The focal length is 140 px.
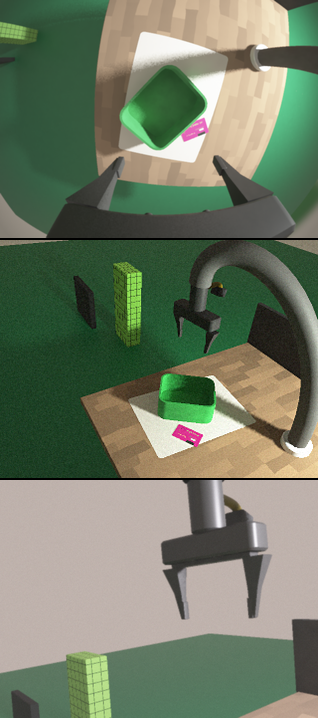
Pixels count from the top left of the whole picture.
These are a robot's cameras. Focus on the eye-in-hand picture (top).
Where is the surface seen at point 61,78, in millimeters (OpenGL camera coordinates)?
(-829, 344, -944)

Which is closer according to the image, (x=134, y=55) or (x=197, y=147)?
(x=134, y=55)

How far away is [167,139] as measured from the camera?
36.3 cm

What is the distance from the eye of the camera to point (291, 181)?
1464 mm

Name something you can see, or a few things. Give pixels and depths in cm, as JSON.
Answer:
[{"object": "bin", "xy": [163, 108], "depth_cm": 39.3}, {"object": "card", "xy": [196, 129], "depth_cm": 41.8}]

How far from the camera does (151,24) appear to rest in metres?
0.321

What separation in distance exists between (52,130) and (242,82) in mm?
1510

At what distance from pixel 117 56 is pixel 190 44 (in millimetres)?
205

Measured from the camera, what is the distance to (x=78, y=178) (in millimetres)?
1273

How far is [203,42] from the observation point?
337mm

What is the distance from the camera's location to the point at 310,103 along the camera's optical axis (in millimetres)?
1033

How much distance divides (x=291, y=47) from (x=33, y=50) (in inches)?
67.60

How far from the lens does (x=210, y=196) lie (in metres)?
1.375

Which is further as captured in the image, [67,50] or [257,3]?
[67,50]

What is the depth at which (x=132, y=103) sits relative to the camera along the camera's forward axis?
0.388m

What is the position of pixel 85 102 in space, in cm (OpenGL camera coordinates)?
(-59.9, 13.5, -101.5)

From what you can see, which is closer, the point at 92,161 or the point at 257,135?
the point at 257,135

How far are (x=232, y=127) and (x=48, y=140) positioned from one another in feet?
5.178
